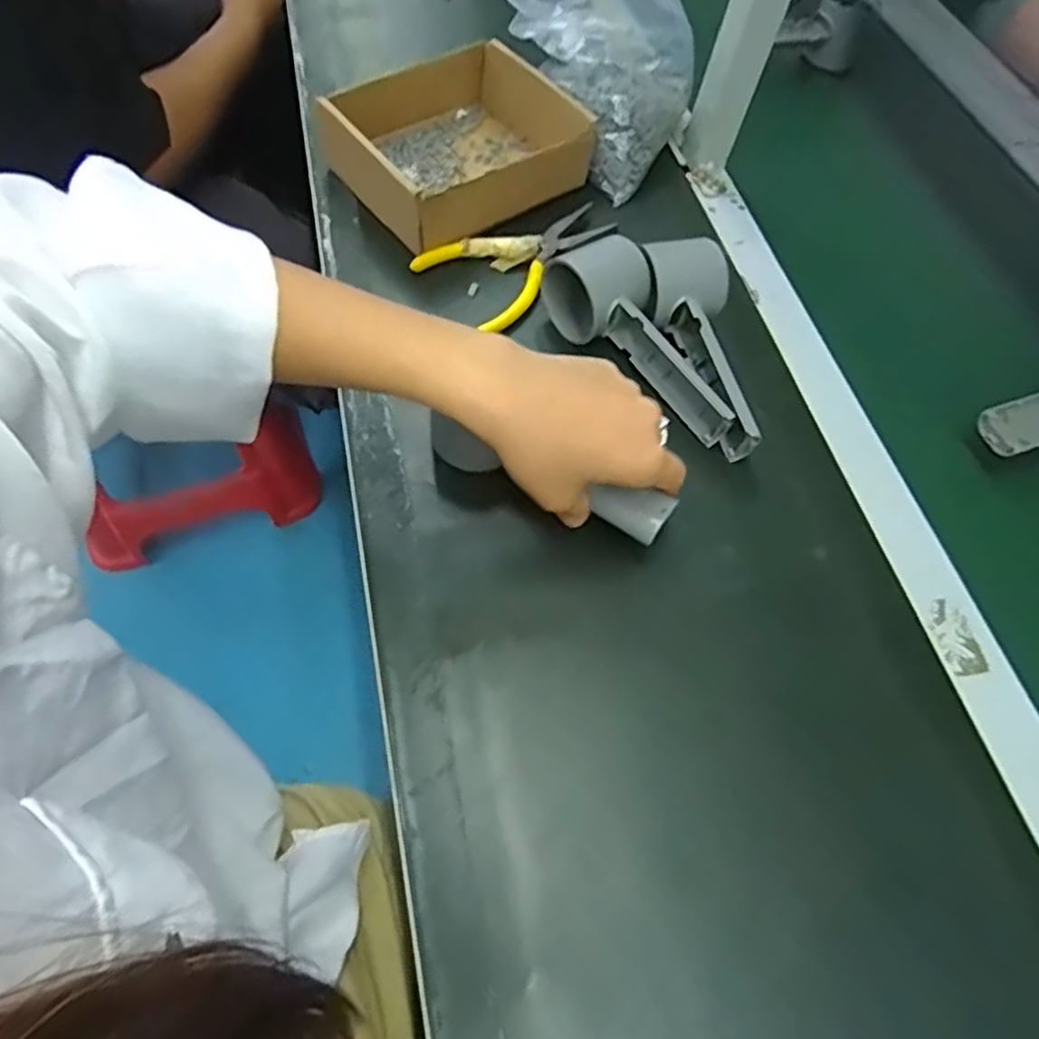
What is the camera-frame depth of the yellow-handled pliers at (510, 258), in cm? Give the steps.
Edges: (409, 263), (590, 209)
Real size parallel to the image plane ≈ 13.9 cm
Size in pixels = √((590 - 409)² + (263 - 209)²) = 189 px
Focal length ≈ 690 px
Distance from the camera = focal length × real size / size in pixels = 690 × 13.9 / 189 = 50.7 cm
